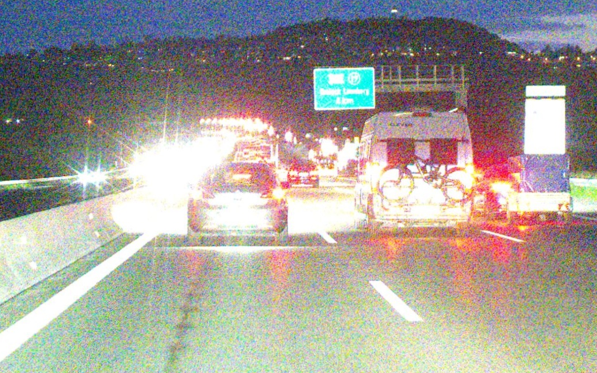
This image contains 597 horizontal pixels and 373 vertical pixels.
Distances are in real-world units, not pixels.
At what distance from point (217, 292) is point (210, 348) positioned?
6.33 m

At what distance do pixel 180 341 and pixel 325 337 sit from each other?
1.25 metres

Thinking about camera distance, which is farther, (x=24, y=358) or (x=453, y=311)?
(x=453, y=311)

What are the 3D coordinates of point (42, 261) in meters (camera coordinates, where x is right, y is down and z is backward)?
(-3.12, 0.91, -24.30)

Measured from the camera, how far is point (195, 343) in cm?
1630

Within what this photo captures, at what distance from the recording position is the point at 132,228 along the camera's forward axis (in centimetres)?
3871

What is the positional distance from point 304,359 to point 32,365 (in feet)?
6.74

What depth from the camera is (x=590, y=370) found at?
14.4 m

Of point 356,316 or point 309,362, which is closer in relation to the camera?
point 309,362

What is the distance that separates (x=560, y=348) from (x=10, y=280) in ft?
23.5

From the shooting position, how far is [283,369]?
1427 centimetres

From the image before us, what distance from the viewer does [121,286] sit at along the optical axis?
2323cm

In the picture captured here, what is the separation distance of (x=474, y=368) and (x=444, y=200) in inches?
915

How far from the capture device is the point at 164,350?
1565 centimetres

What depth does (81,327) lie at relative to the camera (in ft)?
57.9

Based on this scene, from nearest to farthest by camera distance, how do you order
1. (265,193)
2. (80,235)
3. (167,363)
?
(167,363) → (80,235) → (265,193)

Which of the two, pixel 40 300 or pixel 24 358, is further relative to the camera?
pixel 40 300

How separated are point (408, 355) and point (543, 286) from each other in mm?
8446

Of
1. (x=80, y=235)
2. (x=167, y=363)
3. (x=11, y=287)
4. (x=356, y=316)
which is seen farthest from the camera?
(x=80, y=235)

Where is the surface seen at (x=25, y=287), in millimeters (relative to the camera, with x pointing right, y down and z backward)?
(-2945, 1087, -21471)

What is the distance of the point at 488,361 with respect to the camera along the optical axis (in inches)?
582

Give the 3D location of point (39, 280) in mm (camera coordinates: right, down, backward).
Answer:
(-2970, 1067, -22763)

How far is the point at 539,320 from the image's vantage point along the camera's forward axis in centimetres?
1857
